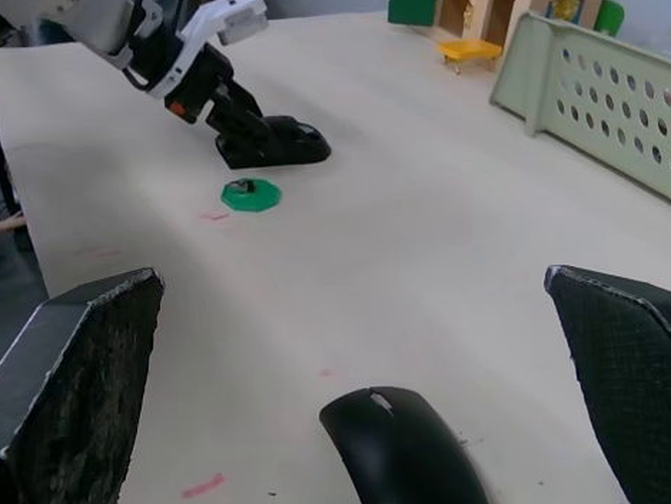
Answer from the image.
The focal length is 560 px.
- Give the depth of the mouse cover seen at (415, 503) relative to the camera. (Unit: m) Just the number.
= 0.227
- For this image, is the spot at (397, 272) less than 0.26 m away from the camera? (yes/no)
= no
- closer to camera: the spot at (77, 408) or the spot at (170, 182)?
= spot at (77, 408)
